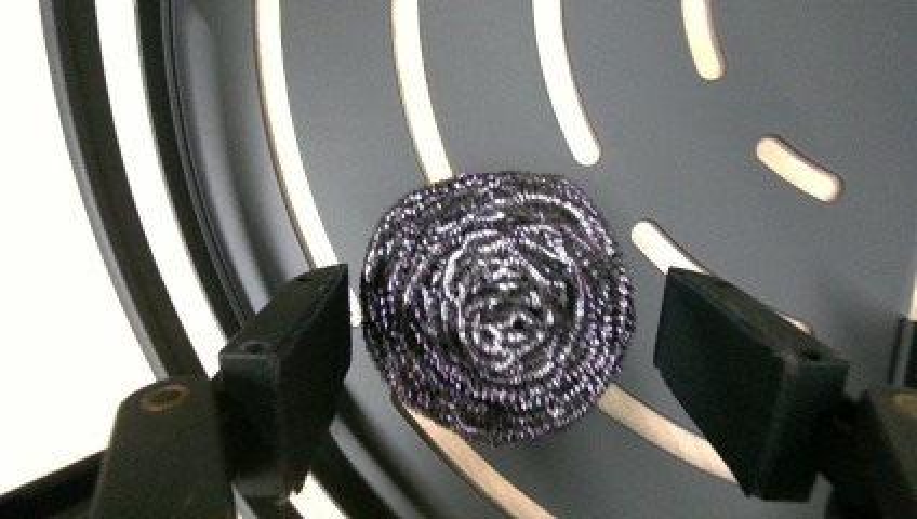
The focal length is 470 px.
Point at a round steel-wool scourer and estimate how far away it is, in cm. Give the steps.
Pixel: (494, 282)
Endpoints: (364, 308), (632, 308)
Span in pixels = 632 - 364 = 268 px
Actual span ≈ 5.1 cm
Distance = focal length · actual span / span in pixels = 470 · 5.1 / 268 = 8.9 cm
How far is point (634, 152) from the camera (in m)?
0.131
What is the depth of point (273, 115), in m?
0.136
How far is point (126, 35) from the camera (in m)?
0.139
